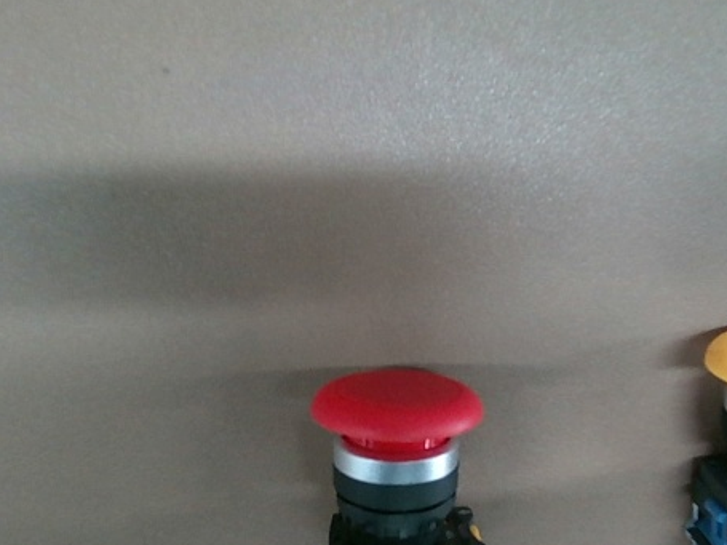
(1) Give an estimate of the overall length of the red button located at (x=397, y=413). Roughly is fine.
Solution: Best guess, 0.04 meters.
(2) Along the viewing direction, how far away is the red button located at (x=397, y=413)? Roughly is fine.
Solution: Estimated at 0.13 meters.
